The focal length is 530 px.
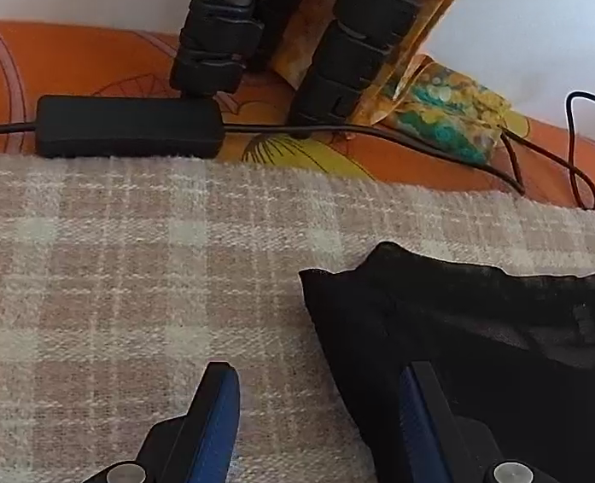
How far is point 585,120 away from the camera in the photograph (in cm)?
32.9

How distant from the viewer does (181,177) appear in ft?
0.569

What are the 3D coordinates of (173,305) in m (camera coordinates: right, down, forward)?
(-0.036, 0.018, 0.147)

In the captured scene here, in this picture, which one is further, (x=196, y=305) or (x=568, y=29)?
(x=568, y=29)

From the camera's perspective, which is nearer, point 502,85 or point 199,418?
point 199,418

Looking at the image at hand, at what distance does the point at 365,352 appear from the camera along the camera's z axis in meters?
0.139

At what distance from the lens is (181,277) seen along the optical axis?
0.153 meters

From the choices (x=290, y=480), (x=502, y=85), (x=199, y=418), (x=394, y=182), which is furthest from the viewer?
(x=502, y=85)

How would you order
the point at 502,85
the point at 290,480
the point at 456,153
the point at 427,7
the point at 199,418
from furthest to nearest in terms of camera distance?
the point at 502,85, the point at 456,153, the point at 427,7, the point at 290,480, the point at 199,418

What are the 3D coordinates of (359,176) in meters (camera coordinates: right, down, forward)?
(0.025, -0.027, 0.211)

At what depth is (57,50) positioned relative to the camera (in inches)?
7.86

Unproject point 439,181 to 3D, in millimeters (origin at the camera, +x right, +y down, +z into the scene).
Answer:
(63, -27, 227)

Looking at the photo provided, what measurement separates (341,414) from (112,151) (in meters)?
0.114

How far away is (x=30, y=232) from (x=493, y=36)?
0.246 m

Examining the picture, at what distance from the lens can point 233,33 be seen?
170 mm

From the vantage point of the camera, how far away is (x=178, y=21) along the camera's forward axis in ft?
0.743

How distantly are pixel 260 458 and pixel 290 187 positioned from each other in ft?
0.321

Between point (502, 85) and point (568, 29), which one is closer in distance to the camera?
point (568, 29)

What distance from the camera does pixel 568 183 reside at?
28.0cm

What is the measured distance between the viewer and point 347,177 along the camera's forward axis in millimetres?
208

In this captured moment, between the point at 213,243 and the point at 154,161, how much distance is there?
37 mm

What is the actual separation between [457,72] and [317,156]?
12.3 centimetres

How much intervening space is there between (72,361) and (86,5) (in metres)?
0.164
